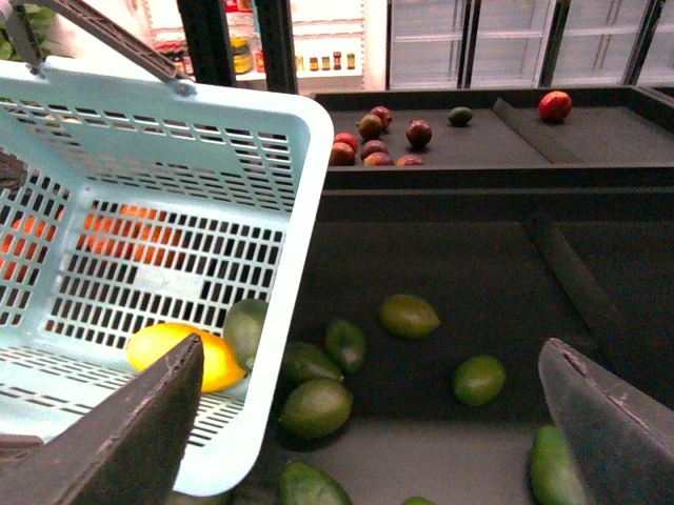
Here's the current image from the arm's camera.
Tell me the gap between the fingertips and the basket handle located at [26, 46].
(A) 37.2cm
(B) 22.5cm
A
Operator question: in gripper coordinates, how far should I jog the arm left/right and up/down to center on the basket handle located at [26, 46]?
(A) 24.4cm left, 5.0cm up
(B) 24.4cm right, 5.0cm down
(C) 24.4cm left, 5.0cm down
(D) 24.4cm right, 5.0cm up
A
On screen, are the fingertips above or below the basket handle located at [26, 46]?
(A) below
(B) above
A
